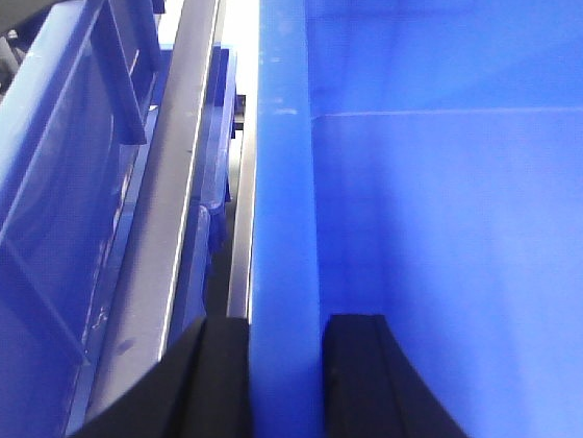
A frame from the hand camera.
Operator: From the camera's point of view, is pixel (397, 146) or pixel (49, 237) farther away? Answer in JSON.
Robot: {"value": "pixel (397, 146)"}
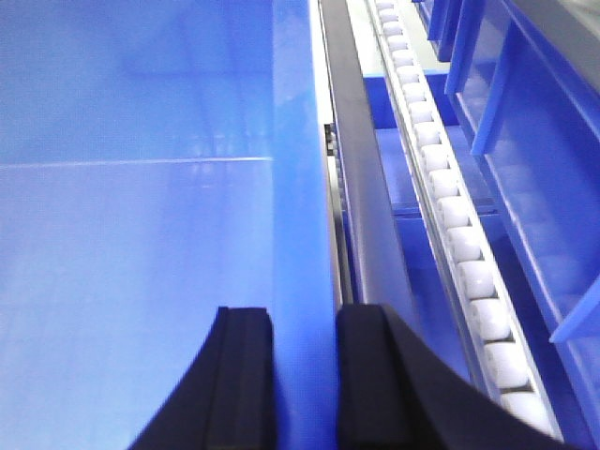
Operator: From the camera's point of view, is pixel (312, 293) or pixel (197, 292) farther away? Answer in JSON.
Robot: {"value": "pixel (197, 292)"}
